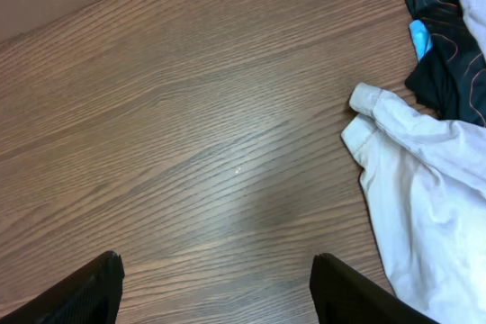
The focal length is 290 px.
whats the distance gripper tips -> the white garment at (x=435, y=207)
No need to be exact.
33 cm
